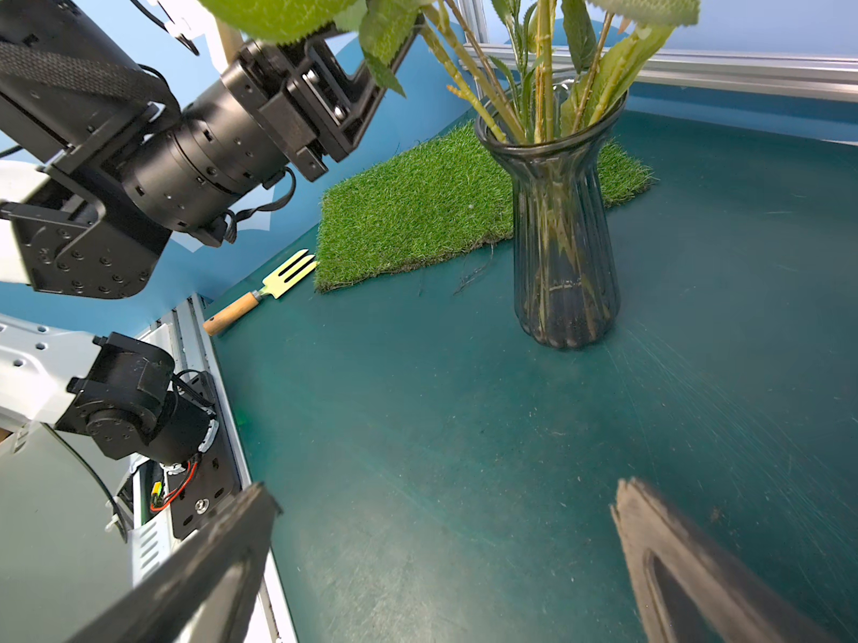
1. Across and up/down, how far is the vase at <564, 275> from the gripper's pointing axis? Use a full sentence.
In the gripper's own frame, pointing the fingers straight at the vase at <564, 275> calls for a shift of 109 mm right and 28 mm down.
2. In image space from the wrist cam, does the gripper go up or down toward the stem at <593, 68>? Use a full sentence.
Seen from the hand camera, aiming at the stem at <593, 68> calls for a shift up.
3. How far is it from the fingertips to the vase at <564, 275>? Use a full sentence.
Distance from the claw tips to the vase is estimated at 258 mm.
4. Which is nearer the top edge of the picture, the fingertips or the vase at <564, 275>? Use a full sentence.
The vase at <564, 275> is nearer the top of the picture than the fingertips.
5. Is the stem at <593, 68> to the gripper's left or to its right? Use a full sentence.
Horizontally, the stem at <593, 68> is offset from the gripper to the right.
